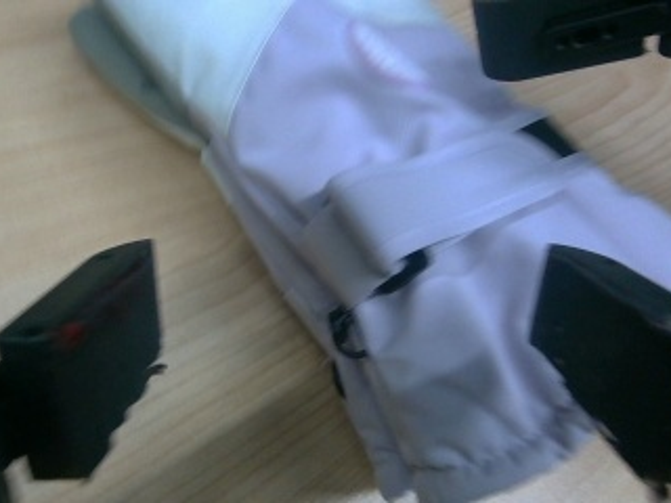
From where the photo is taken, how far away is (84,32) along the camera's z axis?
0.625ft

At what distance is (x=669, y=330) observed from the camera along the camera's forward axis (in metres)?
0.065

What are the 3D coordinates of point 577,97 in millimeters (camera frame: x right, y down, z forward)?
(147, -94, 287)

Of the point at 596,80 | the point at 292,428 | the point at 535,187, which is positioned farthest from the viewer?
the point at 596,80

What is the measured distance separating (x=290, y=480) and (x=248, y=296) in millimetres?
64

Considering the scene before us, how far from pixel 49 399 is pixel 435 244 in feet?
0.278

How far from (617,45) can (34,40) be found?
0.766 feet

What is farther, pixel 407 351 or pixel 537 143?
pixel 537 143

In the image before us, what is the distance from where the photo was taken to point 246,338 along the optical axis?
160mm

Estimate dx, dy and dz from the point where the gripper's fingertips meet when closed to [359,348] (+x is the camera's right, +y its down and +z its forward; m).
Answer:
(0.004, 0.018, 0.004)

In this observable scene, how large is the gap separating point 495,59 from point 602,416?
0.098 metres

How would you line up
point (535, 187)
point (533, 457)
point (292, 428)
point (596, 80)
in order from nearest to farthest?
point (533, 457) → point (535, 187) → point (292, 428) → point (596, 80)

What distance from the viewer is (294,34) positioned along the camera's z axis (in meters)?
0.136

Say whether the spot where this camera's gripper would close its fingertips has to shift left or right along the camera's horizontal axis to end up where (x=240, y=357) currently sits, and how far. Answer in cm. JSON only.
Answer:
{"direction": "left", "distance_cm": 3.5}

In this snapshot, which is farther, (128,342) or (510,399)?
(510,399)

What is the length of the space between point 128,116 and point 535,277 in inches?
6.88

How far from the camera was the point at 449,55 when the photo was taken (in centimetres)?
16.5

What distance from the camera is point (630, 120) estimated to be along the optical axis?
28.8 cm

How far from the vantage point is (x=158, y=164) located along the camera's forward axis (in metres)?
0.187

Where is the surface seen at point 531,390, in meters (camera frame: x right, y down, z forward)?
(0.045, 0.032, 0.108)

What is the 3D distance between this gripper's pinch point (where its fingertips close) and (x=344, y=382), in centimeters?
3.8

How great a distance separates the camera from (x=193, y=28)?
14.0cm

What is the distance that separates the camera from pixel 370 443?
0.419 ft

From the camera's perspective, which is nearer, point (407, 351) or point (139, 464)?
point (407, 351)

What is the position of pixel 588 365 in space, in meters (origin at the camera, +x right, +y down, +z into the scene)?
(0.043, 0.019, 0.080)

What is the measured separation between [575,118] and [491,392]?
228 mm

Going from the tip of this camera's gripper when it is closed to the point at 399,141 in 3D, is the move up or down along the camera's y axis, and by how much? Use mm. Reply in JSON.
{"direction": "up", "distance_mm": 39}
